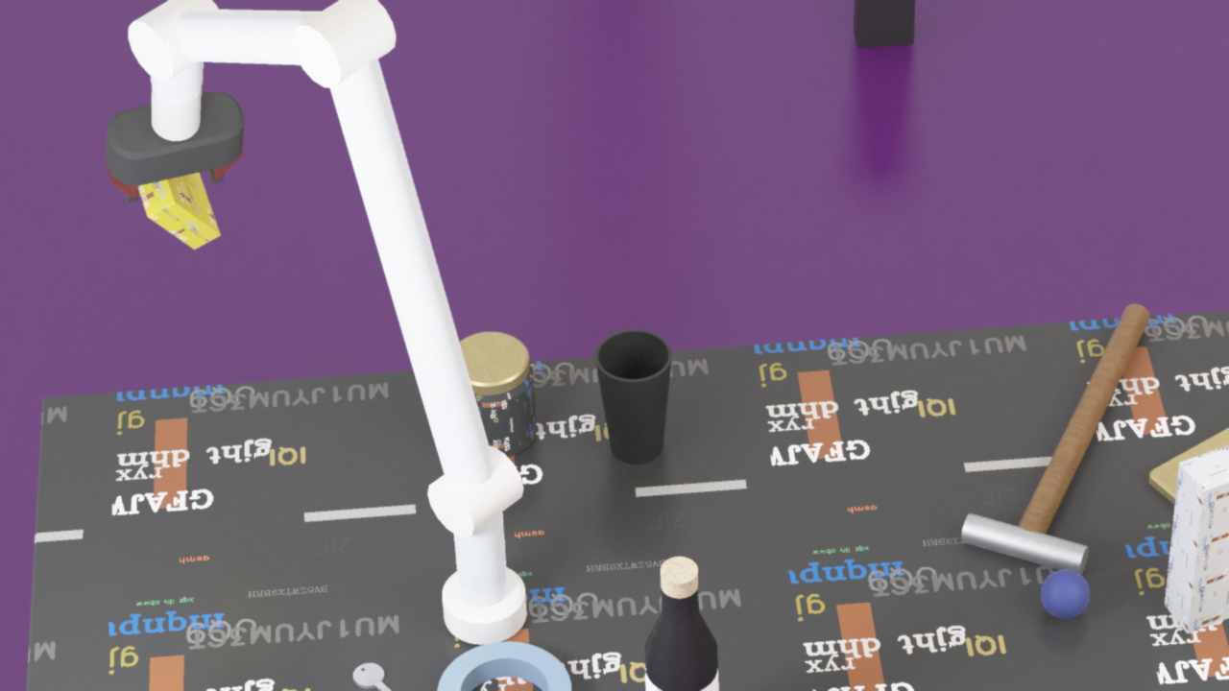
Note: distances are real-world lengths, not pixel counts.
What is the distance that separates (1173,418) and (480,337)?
64.6 centimetres

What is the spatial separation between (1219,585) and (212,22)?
99.0 cm

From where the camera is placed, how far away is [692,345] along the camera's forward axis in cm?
458.5

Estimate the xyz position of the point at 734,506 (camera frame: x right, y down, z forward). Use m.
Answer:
(0.109, 0.146, 3.311)

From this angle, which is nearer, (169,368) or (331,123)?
(169,368)

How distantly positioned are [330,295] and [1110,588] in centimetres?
168.3

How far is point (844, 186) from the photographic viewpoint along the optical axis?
480.3 cm

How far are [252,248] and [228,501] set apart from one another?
1.443 meters

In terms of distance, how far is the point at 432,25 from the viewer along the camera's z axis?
16.685 ft

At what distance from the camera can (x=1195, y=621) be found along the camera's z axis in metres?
3.172

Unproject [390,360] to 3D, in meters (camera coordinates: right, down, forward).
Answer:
(-0.281, 0.019, 4.581)

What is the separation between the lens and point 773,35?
504.5cm

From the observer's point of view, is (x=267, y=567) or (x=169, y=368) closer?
(x=267, y=567)

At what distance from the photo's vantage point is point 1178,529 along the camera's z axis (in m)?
3.128

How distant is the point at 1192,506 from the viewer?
10.135 ft

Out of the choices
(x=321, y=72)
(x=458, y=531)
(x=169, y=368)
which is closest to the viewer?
(x=321, y=72)

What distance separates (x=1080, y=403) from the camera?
3365 mm
